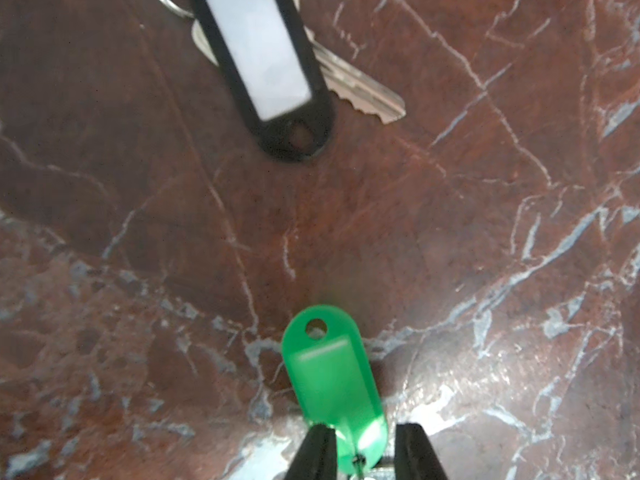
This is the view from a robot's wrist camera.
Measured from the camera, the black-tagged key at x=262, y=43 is 8.7 cm away.
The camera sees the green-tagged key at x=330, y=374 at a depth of 10.4 cm.
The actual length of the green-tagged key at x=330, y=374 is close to 5.0 cm.
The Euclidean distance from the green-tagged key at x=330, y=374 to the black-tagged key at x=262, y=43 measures 8.2 cm.
